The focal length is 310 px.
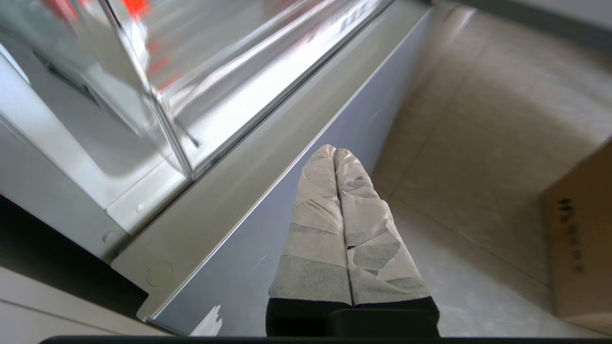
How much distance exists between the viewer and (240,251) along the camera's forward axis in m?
0.337

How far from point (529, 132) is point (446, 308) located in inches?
39.77

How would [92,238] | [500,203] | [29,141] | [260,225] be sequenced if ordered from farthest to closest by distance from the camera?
[500,203]
[260,225]
[92,238]
[29,141]

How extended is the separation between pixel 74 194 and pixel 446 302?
1.086 meters

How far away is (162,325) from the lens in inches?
10.83

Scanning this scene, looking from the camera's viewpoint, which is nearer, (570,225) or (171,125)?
(171,125)

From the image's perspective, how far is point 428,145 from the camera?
1.415 meters

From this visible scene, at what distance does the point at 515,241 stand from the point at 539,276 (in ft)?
0.446

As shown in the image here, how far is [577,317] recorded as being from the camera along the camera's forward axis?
92.6 centimetres

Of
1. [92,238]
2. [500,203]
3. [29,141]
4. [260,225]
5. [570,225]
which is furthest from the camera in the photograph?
[500,203]

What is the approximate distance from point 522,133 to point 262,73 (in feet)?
5.114

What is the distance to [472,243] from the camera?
3.742 ft

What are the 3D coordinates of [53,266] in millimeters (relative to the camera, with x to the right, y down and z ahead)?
(-200, 73, 248)

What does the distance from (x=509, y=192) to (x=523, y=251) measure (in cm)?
25.9

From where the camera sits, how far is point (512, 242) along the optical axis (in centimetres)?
115.1

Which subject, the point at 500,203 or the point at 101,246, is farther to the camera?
the point at 500,203

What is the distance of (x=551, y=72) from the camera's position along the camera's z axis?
1.728 metres

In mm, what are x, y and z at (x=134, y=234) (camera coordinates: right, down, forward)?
(-163, 58, 299)

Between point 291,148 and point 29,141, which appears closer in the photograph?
point 29,141

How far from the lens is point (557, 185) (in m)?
1.126

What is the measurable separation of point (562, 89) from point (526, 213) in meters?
0.897

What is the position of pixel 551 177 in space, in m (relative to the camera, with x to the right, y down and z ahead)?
(1.059, 0.010, 1.332)

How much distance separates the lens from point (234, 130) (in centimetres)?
36.7
